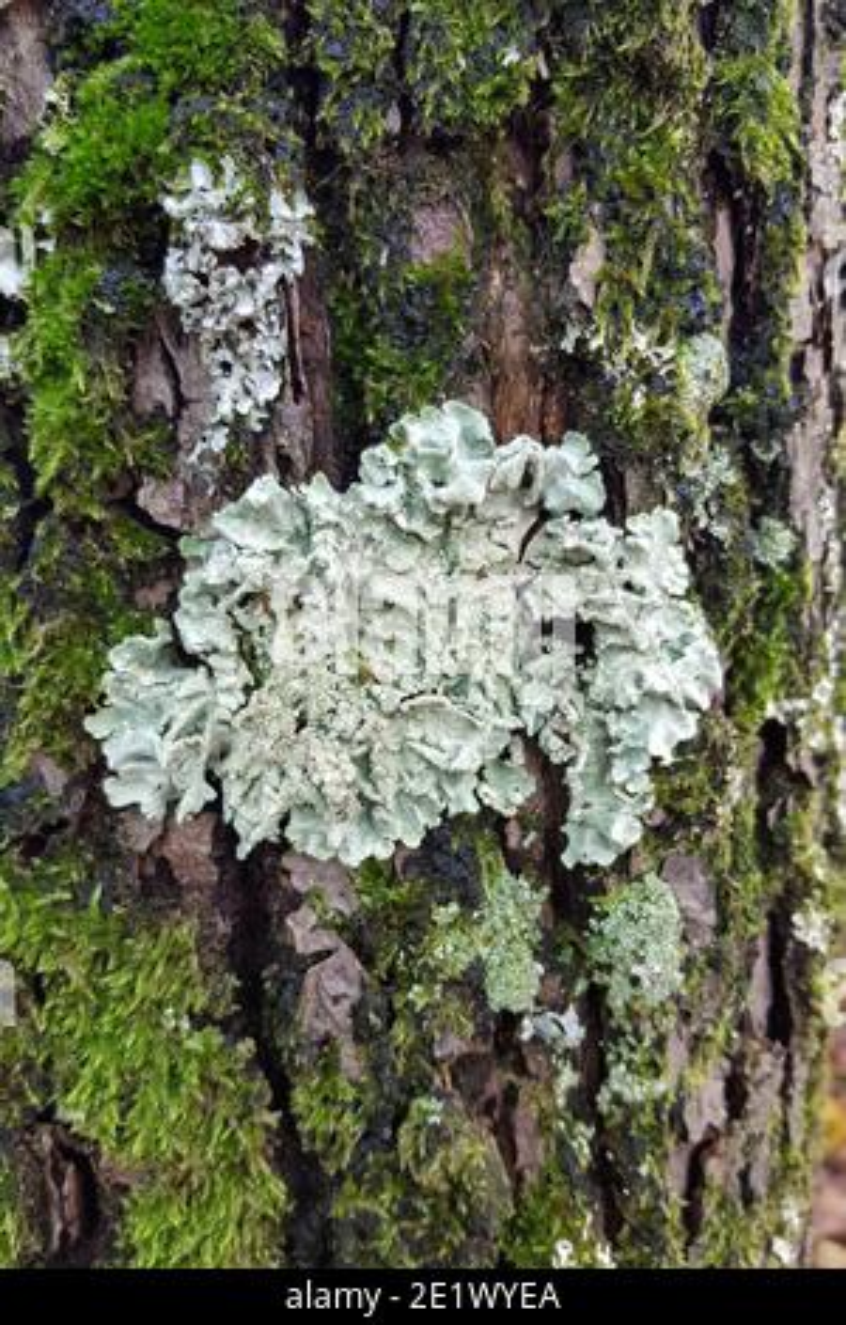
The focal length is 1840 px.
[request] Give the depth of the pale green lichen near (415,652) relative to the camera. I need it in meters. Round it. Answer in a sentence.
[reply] From the viewpoint of this photo, the pale green lichen near (415,652) is 0.29 m away.
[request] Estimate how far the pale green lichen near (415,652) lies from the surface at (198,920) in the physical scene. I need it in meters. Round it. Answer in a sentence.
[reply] Taking depth into account, the surface at (198,920) and the pale green lichen near (415,652) are 0.05 m apart.
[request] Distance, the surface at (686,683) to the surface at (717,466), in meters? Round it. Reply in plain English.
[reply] Straight-line distance, the surface at (686,683) to the surface at (717,466): 0.04 m.
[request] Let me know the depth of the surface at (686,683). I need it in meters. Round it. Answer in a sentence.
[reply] From where the picture was taken, the surface at (686,683) is about 0.30 m away.
